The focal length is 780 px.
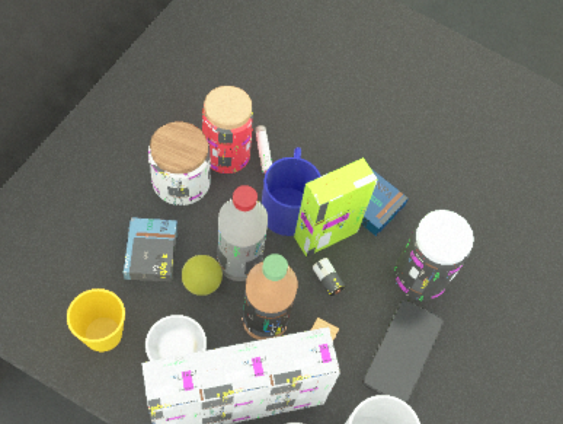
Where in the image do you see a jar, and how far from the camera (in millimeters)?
[227,128], 1104 millimeters

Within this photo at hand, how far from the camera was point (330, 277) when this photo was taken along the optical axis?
1.121m

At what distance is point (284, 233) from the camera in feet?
3.837

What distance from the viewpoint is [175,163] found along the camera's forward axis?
1.094m

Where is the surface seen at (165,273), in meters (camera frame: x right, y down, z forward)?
(-0.162, 0.086, 1.104)

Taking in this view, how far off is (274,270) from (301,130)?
38.4cm

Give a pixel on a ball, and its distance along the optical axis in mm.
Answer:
(201, 274), 1076 mm

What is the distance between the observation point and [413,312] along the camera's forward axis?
1.125m

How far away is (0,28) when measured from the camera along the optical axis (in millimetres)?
1146

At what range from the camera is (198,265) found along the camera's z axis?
1.080 metres

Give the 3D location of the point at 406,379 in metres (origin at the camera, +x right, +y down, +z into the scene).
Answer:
(0.175, 0.234, 1.078)

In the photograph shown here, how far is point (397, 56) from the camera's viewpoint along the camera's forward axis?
1.351 metres

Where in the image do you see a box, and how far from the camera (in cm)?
[150, 249], 111.8 cm

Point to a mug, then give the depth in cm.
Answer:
[287, 191], 120.5 cm

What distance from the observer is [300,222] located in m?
1.118

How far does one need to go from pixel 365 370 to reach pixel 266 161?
0.355m

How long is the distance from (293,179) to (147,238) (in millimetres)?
233
